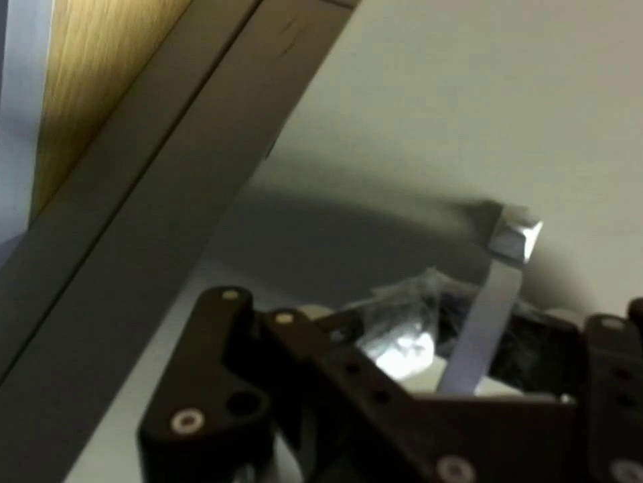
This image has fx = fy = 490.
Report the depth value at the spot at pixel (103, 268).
0.25 m
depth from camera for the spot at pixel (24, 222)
0.26 m
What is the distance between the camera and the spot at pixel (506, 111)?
0.25 m
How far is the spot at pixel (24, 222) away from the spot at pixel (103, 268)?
0.05 m
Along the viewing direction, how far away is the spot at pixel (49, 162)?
0.26 m
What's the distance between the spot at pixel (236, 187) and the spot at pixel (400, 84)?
0.10 m
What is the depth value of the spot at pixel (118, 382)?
0.23 m
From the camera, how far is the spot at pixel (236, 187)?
0.25 m
